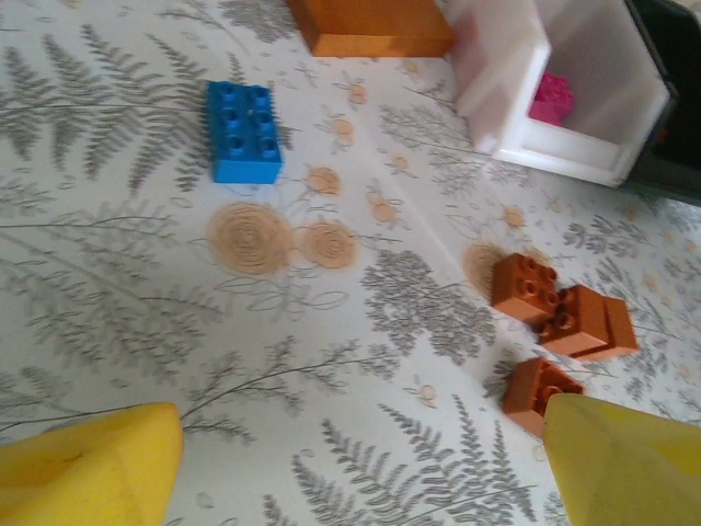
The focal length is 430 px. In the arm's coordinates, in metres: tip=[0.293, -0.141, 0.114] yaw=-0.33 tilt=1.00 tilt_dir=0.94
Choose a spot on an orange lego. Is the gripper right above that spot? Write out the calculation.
Orange lego: at (537, 378)
Going straight down, the gripper lands at: (261, 451)
Gap right in the picture ≈ 0.132 m
Gap up in the picture ≈ 0.035 m
Picture right, in the arm's axes = (cos(yaw), sin(yaw)) = (cos(-0.33), sin(-0.33)) = (0.946, -0.324)
Picture up, in the arm's axes = (-sin(yaw), cos(yaw)) = (0.324, 0.946)
Move = gap right × picture right + gap up × picture up = 0.132 × (0.946, -0.324) + 0.035 × (0.324, 0.946) = (0.136, -0.010) m
Target = tip + move = (0.293, -0.141) + (0.136, -0.010) = (0.429, -0.151) m
Distance to move = √(0.136² + (-0.010)²) = 0.136 m
Lined up (within 0.02 m)? 0.136 ≥ 0.02, so no
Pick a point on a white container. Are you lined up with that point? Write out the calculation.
White container: at (512, 41)
Going straight down, the gripper lands at: (261, 451)
Gap right in the picture ≈ 0.120 m
Gap up in the picture ≈ 0.233 m
Picture right, in the arm's axes = (cos(yaw), sin(yaw)) = (cos(-0.33), sin(-0.33)) = (0.946, -0.324)
Picture up, in the arm's axes = (-sin(yaw), cos(yaw)) = (0.324, 0.946)
Move = gap right × picture right + gap up × picture up = 0.120 × (0.946, -0.324) + 0.233 × (0.324, 0.946) = (0.189, 0.182) m
Target = tip + move = (0.293, -0.141) + (0.189, 0.182) = (0.482, 0.041) m
Distance to move = √(0.189² + 0.182²) = 0.262 m
Lined up (within 0.02 m)? 0.262 ≥ 0.02, so no
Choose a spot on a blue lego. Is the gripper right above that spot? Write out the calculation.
Blue lego: at (246, 156)
Going straight down, the gripper lands at: (261, 451)
Gap right in the picture ≈ -0.024 m
Gap up in the picture ≈ 0.127 m
Picture right, in the arm's axes = (cos(yaw), sin(yaw)) = (cos(-0.33), sin(-0.33)) = (0.946, -0.324)
Picture up, in the arm's axes = (-sin(yaw), cos(yaw)) = (0.324, 0.946)
Move = gap right × picture right + gap up × picture up = -0.024 × (0.946, -0.324) + 0.127 × (0.324, 0.946) = (0.018, 0.128) m
Target = tip + move = (0.293, -0.141) + (0.018, 0.128) = (0.311, -0.013) m
Distance to move = √(0.018² + 0.128²) = 0.129 m
Lined up (within 0.02 m)? 0.129 ≥ 0.02, so no
